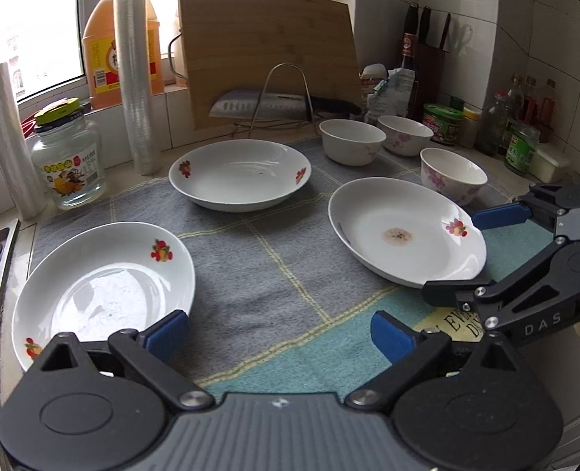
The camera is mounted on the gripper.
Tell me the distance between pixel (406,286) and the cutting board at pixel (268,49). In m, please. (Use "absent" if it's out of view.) 0.431 m.
